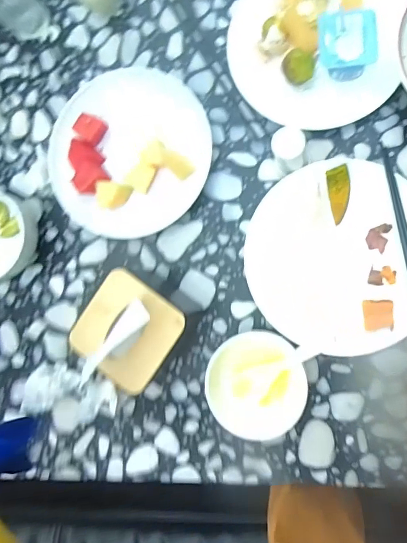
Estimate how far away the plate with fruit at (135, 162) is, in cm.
53.2
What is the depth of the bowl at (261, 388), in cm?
47.9
